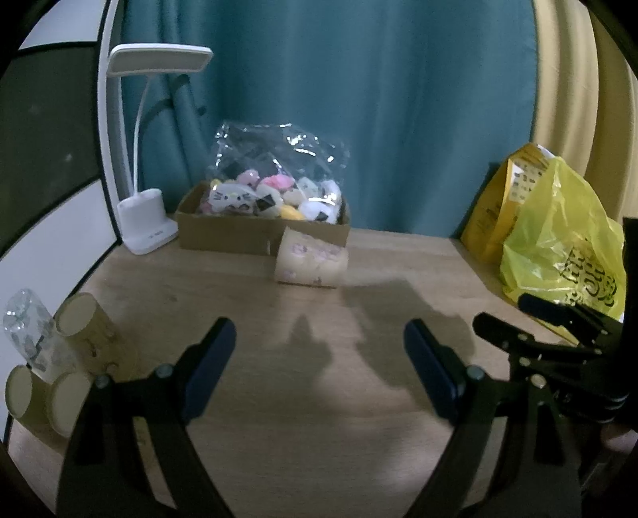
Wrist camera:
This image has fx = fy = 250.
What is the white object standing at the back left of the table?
A desk lamp.
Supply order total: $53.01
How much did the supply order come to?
The supply order came to $53.01.
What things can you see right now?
I can see a white lamp, a cardboard box with a clear bag of small colourful items, paper cups, a clear plastic item, yellow bags, curtains, a wooden tabletop and black grippers.
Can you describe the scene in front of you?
My black grippers reach over a light wooden tabletop with several patterned paper cups, one of them lying on its side near the middle. Behind it are a white desk lamp and a cardboard box holding a clear plastic bag of small colourful items. Yellow bags sit on the right, and blue and beige curtains hang at the back.
The point at column 319, row 398 and point column 339, row 350: which of them is farther from the lens?
My answer is point column 339, row 350.
